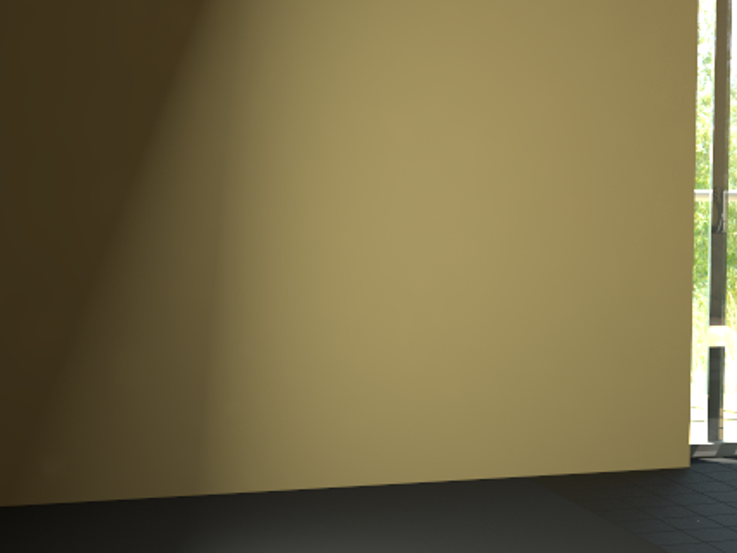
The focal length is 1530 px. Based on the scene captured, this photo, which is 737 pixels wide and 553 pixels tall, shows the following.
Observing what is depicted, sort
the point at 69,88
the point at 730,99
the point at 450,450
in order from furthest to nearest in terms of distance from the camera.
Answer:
the point at 730,99 > the point at 450,450 > the point at 69,88

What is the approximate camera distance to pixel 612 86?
5308mm

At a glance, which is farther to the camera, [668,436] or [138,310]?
[668,436]

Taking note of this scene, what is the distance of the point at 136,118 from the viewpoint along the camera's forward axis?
489cm

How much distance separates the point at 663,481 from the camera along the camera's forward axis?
5.23m

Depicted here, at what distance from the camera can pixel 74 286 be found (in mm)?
4876

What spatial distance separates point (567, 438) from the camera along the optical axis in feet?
17.6

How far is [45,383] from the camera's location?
4.87m

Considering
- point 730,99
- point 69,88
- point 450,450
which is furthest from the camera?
point 730,99

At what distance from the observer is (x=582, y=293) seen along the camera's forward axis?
5.33m

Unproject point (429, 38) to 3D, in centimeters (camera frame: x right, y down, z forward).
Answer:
(21, -80, 512)

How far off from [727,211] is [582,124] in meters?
0.75

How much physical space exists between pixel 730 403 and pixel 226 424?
195 cm

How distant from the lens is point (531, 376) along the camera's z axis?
530cm

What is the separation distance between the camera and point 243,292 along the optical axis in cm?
502

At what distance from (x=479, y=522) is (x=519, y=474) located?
2.35 ft

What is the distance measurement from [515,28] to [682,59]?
2.12 feet

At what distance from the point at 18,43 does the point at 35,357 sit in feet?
3.19

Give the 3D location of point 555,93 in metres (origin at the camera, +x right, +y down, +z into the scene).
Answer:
(0.65, -0.63, 5.25)

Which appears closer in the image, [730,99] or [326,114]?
[326,114]

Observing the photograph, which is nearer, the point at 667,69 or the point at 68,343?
the point at 68,343

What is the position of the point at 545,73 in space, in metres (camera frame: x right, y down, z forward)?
(0.61, -0.70, 5.24)

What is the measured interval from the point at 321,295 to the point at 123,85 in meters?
0.93
